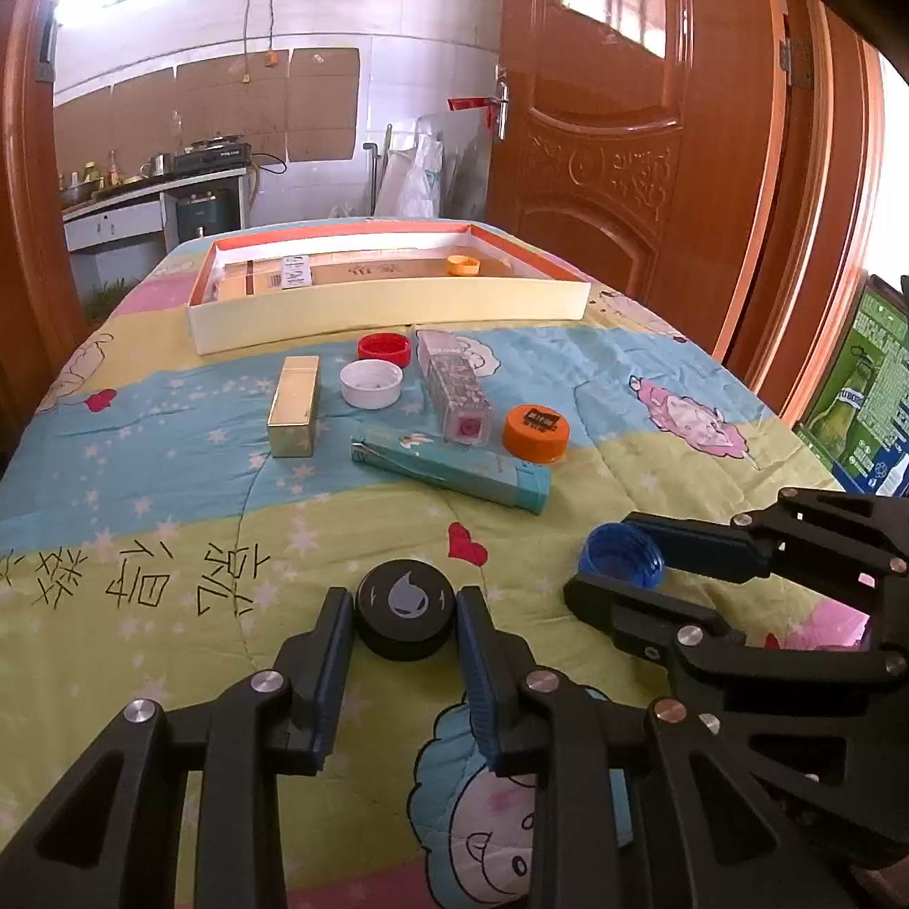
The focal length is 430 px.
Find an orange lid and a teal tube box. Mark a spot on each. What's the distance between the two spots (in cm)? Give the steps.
Orange lid: at (536, 434), depth ≈ 17.5 cm
Teal tube box: at (452, 466), depth ≈ 16.2 cm
Difference in the image plane ≈ 4.0 cm
Depth difference = 17.5 - 16.2 = 1.3 cm
Distance = √(difference in the image plane² + depth difference²) = √(4.0² + 1.3²) = 4.2 cm
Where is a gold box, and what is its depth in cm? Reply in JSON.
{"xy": [293, 406], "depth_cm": 17.5}
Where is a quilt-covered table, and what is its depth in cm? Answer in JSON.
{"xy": [130, 490], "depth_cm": 15.4}
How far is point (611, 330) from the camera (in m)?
0.305
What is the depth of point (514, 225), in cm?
94.6
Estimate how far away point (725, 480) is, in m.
0.182
